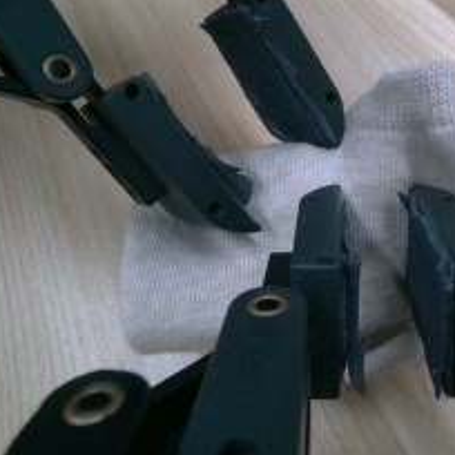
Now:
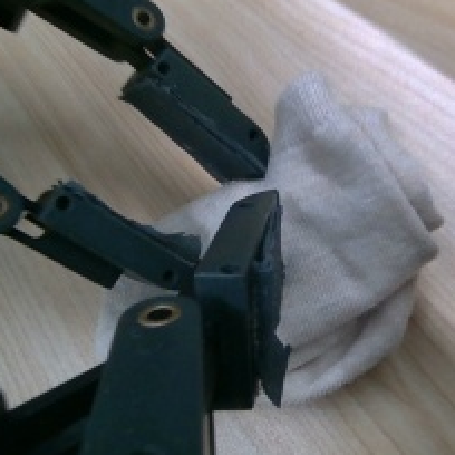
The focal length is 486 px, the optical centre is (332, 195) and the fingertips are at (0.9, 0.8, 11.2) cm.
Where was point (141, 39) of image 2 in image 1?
out of view
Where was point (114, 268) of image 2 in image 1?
[160, 184]
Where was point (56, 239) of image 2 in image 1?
[110, 133]
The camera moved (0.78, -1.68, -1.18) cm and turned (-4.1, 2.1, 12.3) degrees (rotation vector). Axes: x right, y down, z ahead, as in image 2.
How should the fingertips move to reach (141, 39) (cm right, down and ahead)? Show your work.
In image 1: out of view, so can't triangulate
Estimated depth ≈ 11.0 cm
Right of the camera = (x - centre x) · depth / focal length = (141 - 332) · 11.0 / 486 = -4.3 cm
Down from the camera = (y - centre y) · depth / focal length = (39 - 195) · 11.0 / 486 = -3.5 cm
Offset = (right, down, depth) - fingertips = (-4.3, -3.5, 11.0) - (0.9, 0.8, 11.2) = (-5.2, -4.3, -0.2) cm
Between the fingers? no
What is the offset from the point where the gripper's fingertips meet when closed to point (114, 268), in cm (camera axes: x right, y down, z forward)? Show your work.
In image 1: (160, 184)
Lens distortion: small
Without the rotation = (160, 184) rotated by (4.1, -2.1, -12.3) degrees = (137, 188)
Disparity in y = 188 - 268 = -80 px
Pixels from centre = 188 - 195 = -7 px
Depth = (focal length · move down - pixels from centre · move ahead) / disparity = (486 · (-1.68) - (-7) · (-1.18)) / (-80) = (-816.48 - 8.26) / (-80) = -824.74 / (-80) = 10.3 cm
Right of the camera = (x - centre x) · depth / focal length = (114 - 332) · 10.3 / 486 = -4.6 cm
Down from the camera = (y - centre y) · depth / focal length = (268 - 195) · 10.3 / 486 = 1.5 cm
Offset = (right, down, depth) - fingertips = (-4.6, 1.5, 10.3) - (0.9, 0.8, 11.2) = (-5.5, 0.7, -0.9) cm
Between the fingers? no
